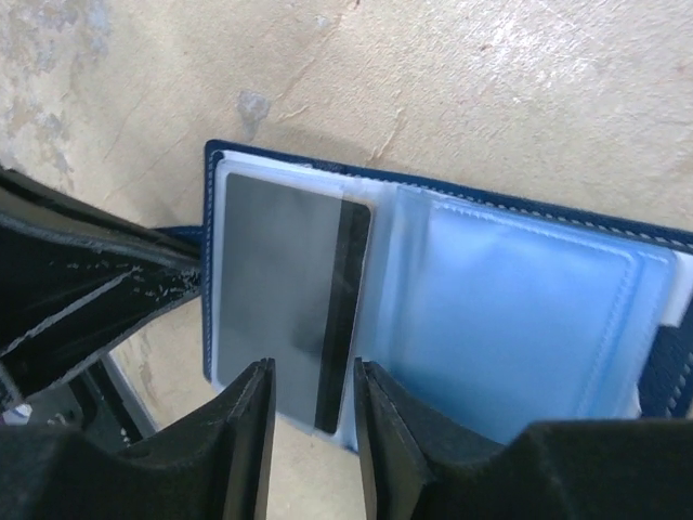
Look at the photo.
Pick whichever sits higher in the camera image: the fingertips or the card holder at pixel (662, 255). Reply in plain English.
In the camera image, the card holder at pixel (662, 255) appears higher than the fingertips.
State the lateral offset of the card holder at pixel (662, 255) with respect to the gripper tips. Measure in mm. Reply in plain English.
77 millimetres to the right, approximately.
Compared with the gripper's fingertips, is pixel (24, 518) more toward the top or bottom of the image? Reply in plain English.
Pixel (24, 518) is nearer the bottom of the image than the gripper's fingertips.
